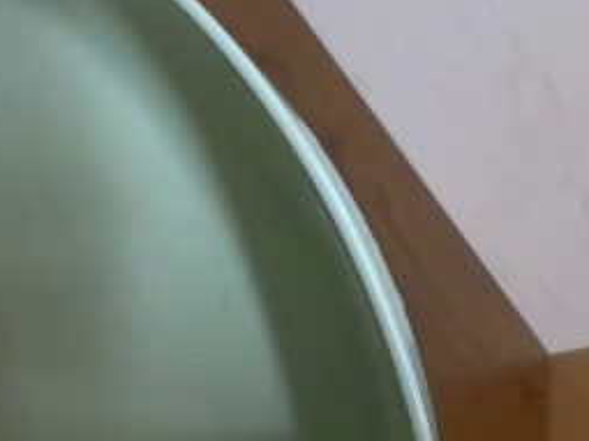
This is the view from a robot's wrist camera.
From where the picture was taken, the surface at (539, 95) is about 0.618 m away.
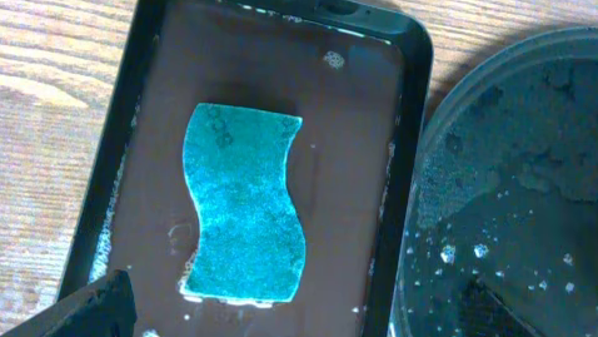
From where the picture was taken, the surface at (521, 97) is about 0.300 m away.
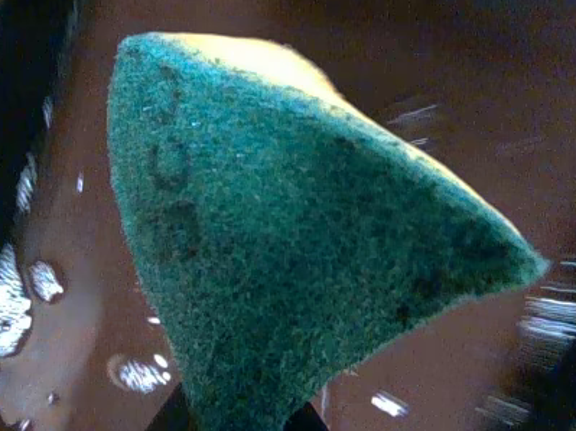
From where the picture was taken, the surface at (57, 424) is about 0.161 m away.
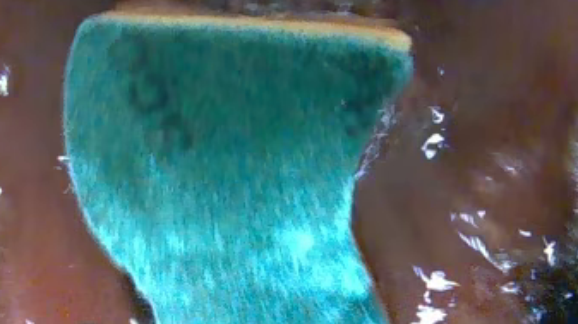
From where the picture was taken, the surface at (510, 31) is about 0.130 m away.
